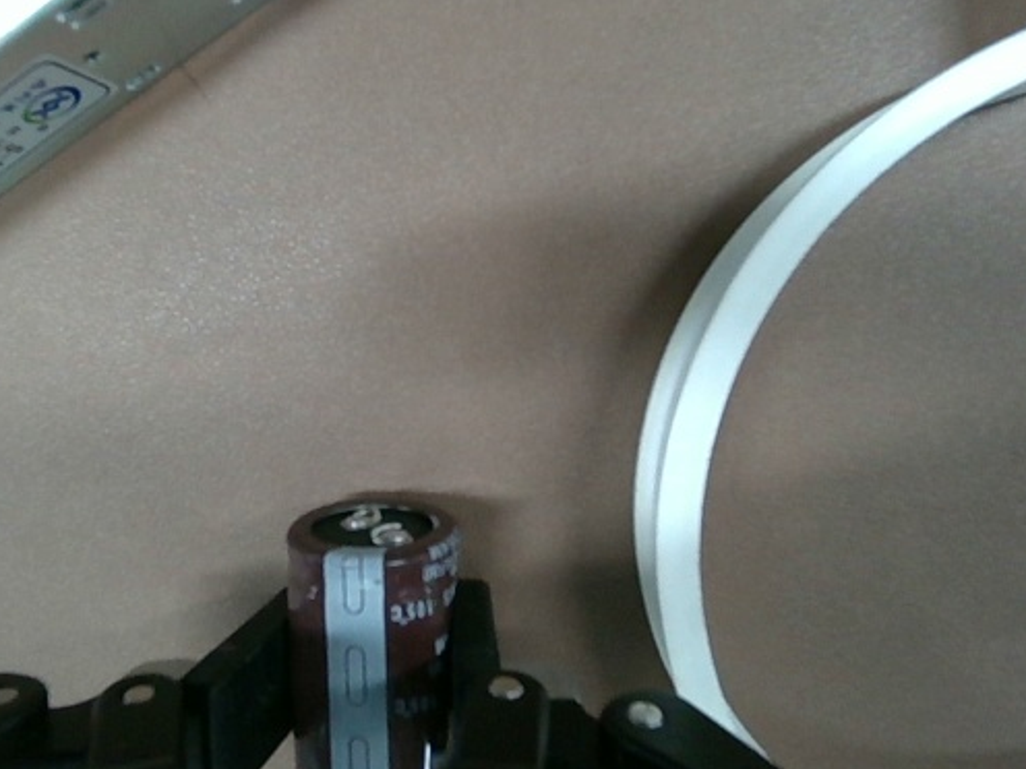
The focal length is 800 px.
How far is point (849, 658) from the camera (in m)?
0.149
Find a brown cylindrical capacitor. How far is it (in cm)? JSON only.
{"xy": [371, 586], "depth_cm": 12.4}
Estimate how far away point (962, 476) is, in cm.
14.4
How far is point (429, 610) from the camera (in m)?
0.127
